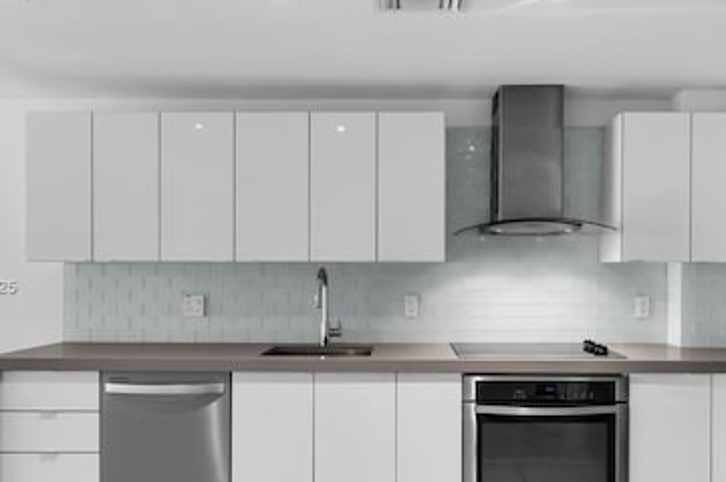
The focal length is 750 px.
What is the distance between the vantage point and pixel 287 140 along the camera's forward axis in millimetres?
3932

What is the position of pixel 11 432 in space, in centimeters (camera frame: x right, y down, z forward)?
(-164, 90, 356)

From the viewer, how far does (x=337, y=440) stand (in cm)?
348

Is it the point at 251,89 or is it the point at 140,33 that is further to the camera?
the point at 251,89

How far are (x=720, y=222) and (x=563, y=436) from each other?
4.63 feet

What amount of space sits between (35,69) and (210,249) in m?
1.24

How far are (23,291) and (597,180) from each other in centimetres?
330

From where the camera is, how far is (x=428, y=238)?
12.7 feet

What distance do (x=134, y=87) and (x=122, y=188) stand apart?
0.61 metres

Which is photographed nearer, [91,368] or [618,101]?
[91,368]

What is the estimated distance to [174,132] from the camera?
13.0ft

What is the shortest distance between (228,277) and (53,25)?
5.25 feet

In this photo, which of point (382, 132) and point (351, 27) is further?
point (382, 132)

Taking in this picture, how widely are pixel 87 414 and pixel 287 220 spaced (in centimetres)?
133

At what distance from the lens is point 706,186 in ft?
12.5

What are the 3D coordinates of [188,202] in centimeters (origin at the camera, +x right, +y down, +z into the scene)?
(-89, -19, 395)

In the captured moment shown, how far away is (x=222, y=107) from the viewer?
14.3ft

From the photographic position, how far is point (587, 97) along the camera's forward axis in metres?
4.22

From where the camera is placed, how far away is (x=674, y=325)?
4.10 metres

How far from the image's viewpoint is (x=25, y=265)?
4359 mm

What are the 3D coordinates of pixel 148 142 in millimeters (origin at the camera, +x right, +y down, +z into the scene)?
(-1098, -501, 3972)
